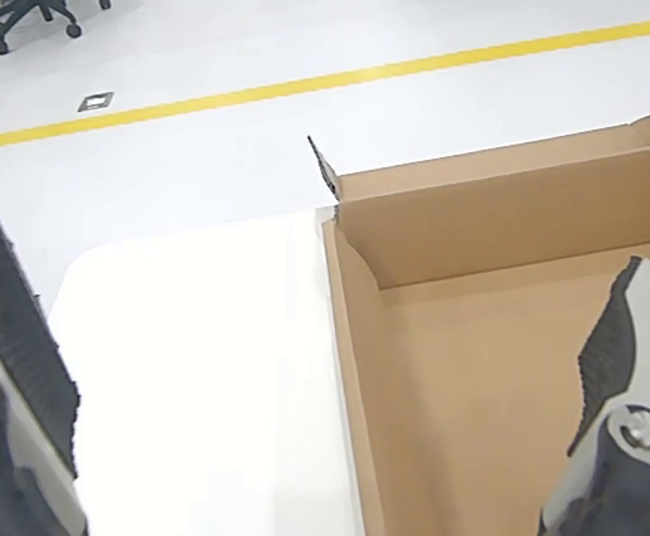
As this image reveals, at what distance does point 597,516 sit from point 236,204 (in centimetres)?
164.8

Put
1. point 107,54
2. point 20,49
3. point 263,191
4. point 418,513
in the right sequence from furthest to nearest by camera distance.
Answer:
1. point 20,49
2. point 107,54
3. point 263,191
4. point 418,513

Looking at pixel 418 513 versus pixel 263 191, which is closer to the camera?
pixel 418 513

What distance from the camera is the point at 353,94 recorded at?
1986mm

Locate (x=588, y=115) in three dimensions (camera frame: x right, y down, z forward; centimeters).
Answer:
(76.4, -44.2, 172.7)

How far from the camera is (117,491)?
33.9cm

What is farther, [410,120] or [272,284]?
[410,120]

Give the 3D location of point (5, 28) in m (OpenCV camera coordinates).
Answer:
(-1.582, -1.185, 2.821)

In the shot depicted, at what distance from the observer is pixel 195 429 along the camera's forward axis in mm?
361

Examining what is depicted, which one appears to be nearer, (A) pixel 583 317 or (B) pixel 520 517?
(B) pixel 520 517

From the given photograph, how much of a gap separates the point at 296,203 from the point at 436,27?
42.41 inches

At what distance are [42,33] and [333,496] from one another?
3.178 metres

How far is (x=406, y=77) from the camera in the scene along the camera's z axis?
6.602 feet

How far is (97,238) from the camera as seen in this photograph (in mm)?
1670

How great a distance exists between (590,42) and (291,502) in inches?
83.03

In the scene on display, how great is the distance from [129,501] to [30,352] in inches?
10.25

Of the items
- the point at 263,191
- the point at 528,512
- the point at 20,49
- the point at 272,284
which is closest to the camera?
the point at 528,512

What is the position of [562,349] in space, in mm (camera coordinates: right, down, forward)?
(137, 47, 354)

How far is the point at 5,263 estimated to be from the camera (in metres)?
0.106

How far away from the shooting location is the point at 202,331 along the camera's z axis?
0.414 m

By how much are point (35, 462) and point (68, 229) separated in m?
1.791

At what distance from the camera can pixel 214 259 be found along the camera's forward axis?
18.13 inches

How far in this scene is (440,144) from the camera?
1.732m
